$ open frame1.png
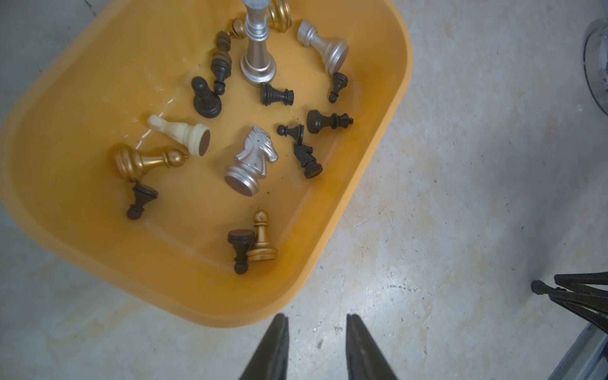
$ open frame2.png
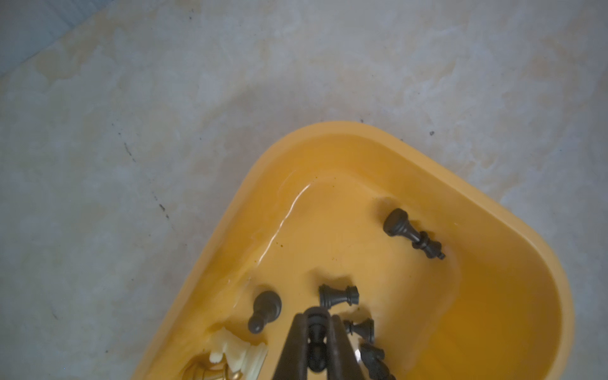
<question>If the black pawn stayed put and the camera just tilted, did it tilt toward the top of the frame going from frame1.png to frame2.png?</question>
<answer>Yes</answer>
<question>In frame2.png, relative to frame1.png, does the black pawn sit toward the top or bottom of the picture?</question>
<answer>Bottom</answer>
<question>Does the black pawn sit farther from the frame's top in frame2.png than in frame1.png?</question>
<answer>Yes</answer>
